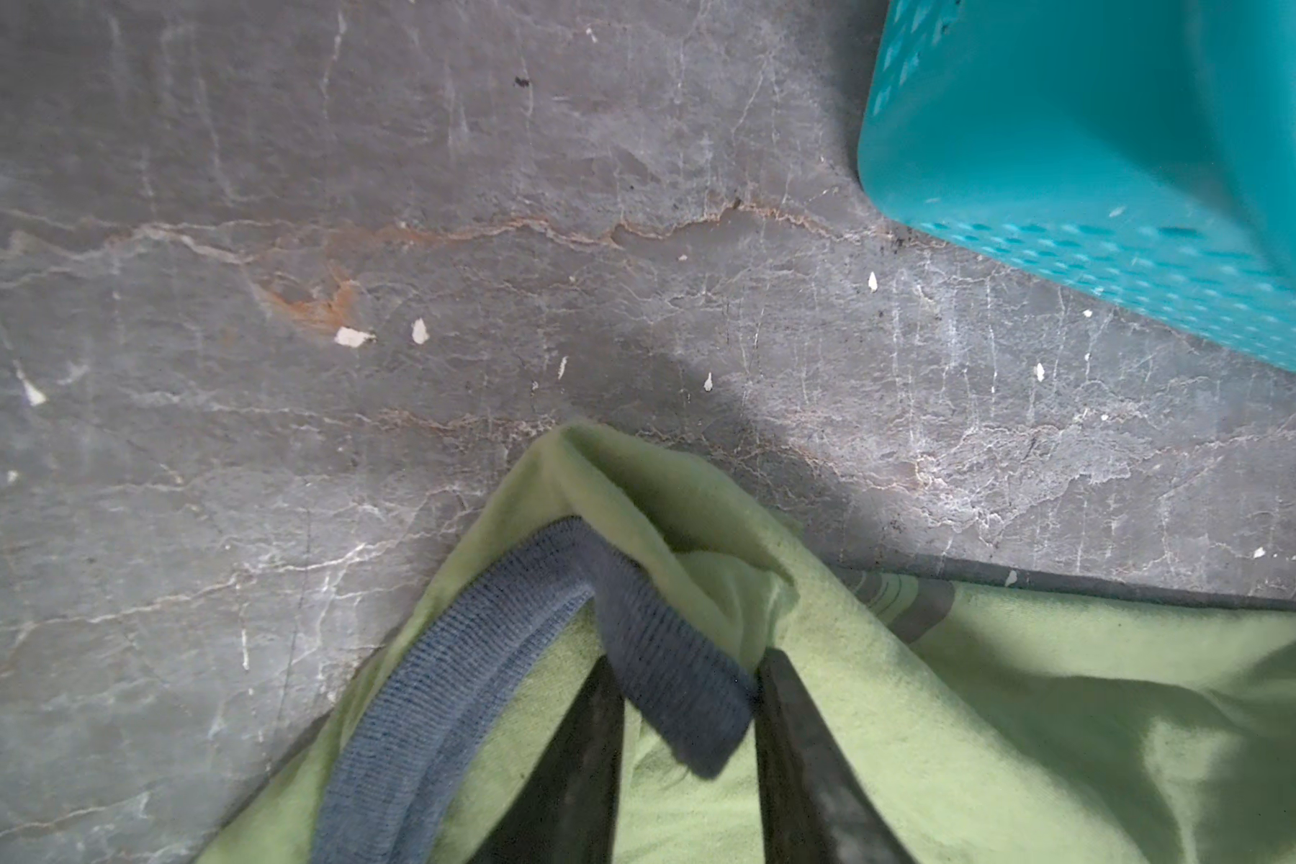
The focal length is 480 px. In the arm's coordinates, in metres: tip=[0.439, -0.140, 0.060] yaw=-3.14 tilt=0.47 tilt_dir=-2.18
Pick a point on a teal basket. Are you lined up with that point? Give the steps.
Teal basket: at (1145, 148)
Where the gripper would land: (690, 692)
Offset right in the image: about 0.043 m
Offset up in the image: about 0.083 m
Image right, in the arm's axes = (cos(yaw), sin(yaw)) = (cos(-3.14), sin(-3.14)) = (-1.000, -0.002)
Image up, in the arm's axes = (-sin(yaw), cos(yaw)) = (0.002, -1.000)
Move = offset right * image right + offset up * image up = 0.043 * (-1.000, -0.002) + 0.083 * (0.002, -1.000) = (-0.043, -0.083) m
Target = tip + move = (0.439, -0.140) + (-0.043, -0.083) = (0.396, -0.223) m
Distance to move = sqrt((-0.043)^2 + (-0.083)^2) = 0.093 m
Lined up (within 0.02 m)? 0.093 >= 0.02, so no
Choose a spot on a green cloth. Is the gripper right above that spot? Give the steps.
Green cloth: at (1068, 730)
Where the gripper would land: (690, 692)
Offset right in the image: about 0.141 m
Offset up in the image: about -0.054 m
Image right, in the arm's axes = (cos(yaw), sin(yaw)) = (cos(-3.14), sin(-3.14)) = (-1.000, -0.002)
Image up, in the arm's axes = (-sin(yaw), cos(yaw)) = (0.002, -1.000)
Move = offset right * image right + offset up * image up = 0.141 * (-1.000, -0.002) + (-0.054) * (0.002, -1.000) = (-0.141, 0.054) m
Target = tip + move = (0.439, -0.140) + (-0.141, 0.054) = (0.298, -0.086) m
Distance to move = sqrt((-0.141)^2 + 0.054^2) = 0.151 m
Lined up (within 0.02 m)? 0.151 >= 0.02, so no
